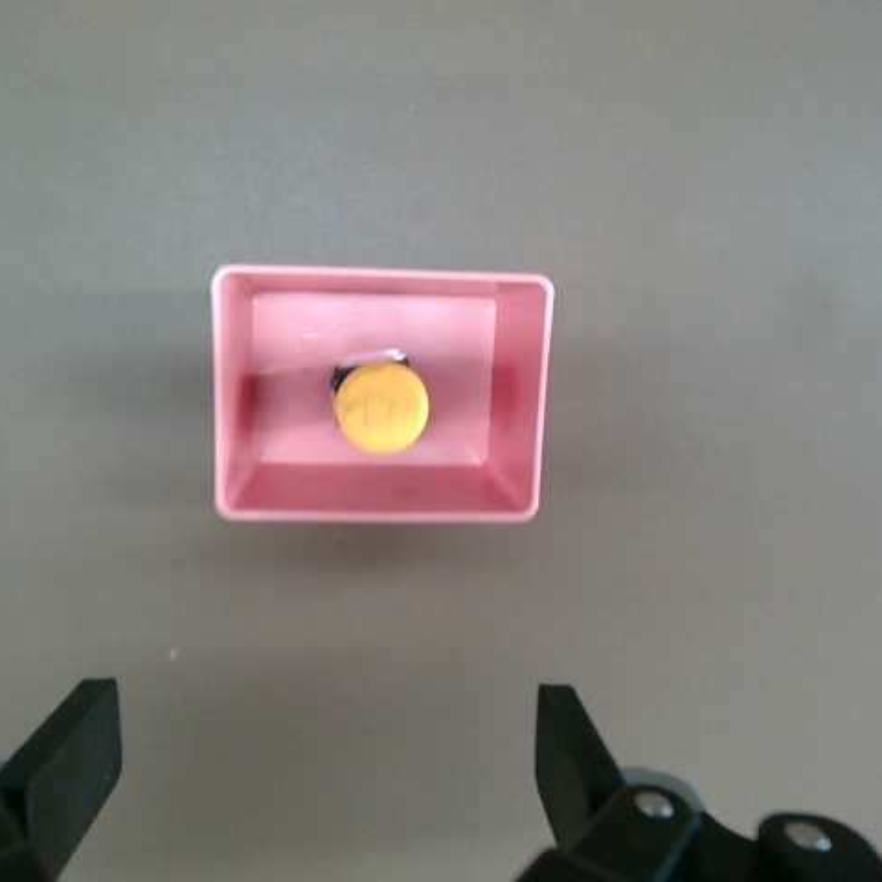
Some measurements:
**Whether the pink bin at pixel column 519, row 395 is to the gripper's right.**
Yes

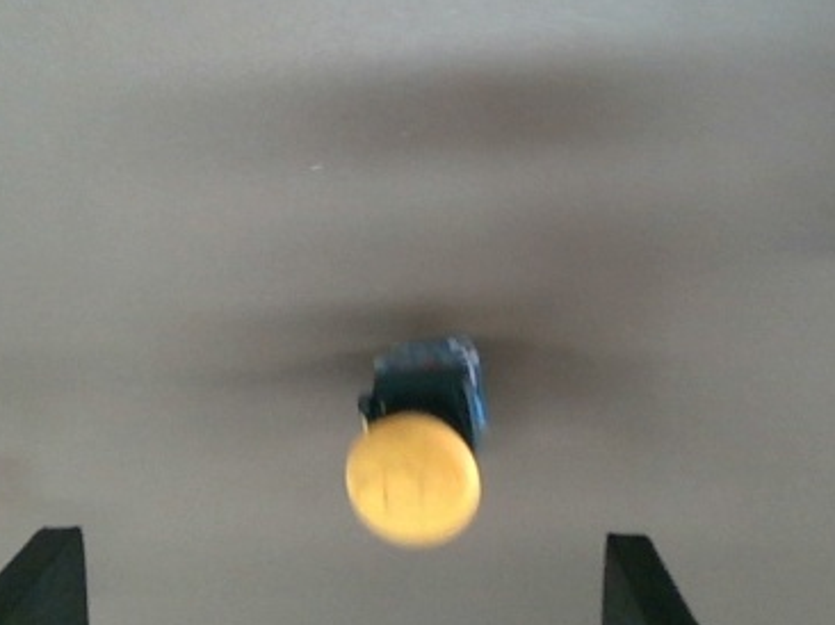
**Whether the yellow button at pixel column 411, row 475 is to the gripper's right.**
Yes

